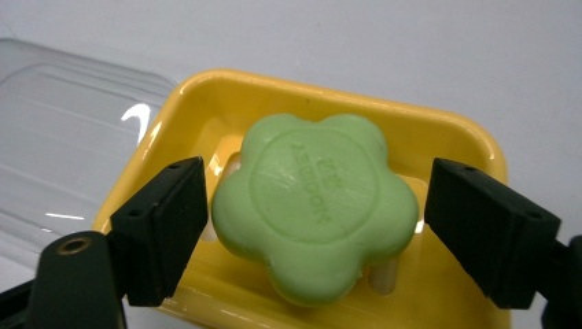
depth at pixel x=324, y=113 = 0.12 m
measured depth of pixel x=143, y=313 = 0.11 m
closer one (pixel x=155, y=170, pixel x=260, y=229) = pixel x=260, y=229
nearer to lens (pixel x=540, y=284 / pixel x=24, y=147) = pixel x=540, y=284
